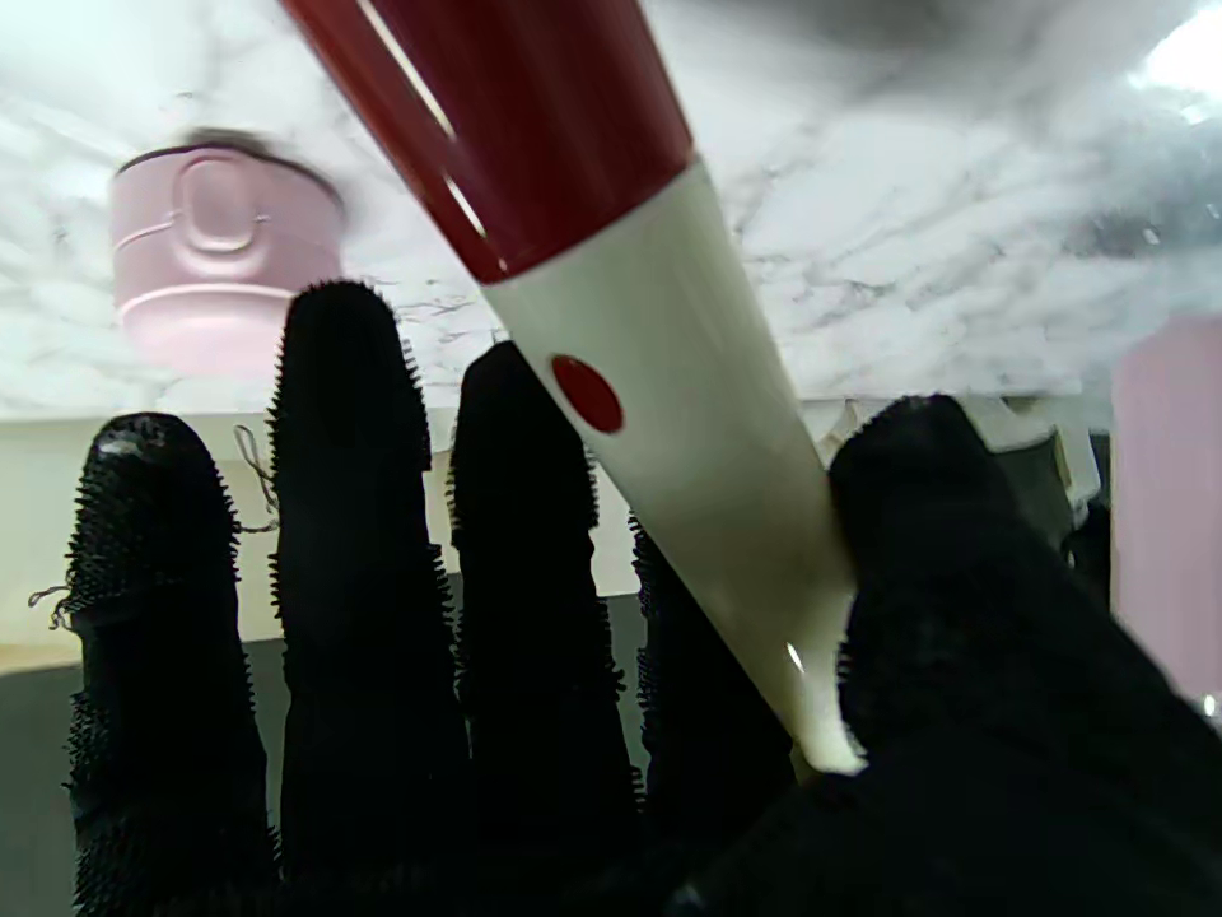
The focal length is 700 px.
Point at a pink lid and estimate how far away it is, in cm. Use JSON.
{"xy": [228, 218], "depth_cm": 17.7}
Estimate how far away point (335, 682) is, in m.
0.080
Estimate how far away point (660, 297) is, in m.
0.066
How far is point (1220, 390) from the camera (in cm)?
22.1
